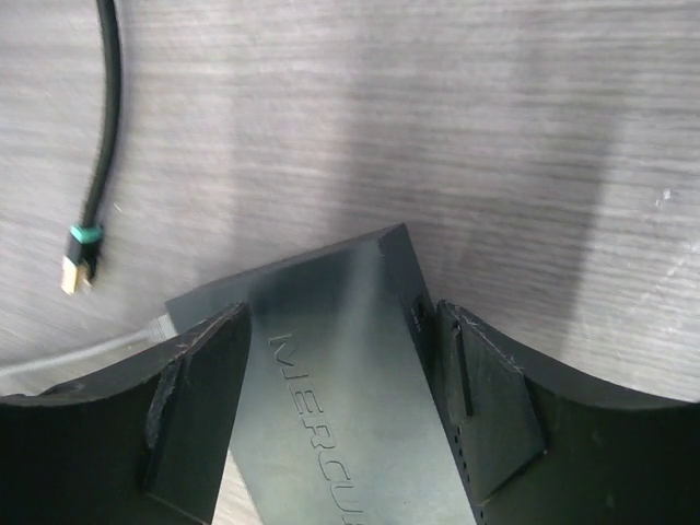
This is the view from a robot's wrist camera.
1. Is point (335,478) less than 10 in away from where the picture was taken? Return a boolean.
True
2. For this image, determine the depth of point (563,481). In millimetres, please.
66 mm.
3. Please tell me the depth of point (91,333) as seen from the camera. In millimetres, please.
248 mm.
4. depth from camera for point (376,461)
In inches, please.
5.9 in.
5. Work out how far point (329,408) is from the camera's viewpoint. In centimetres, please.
15.1 cm.
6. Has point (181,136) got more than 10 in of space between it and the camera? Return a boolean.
False
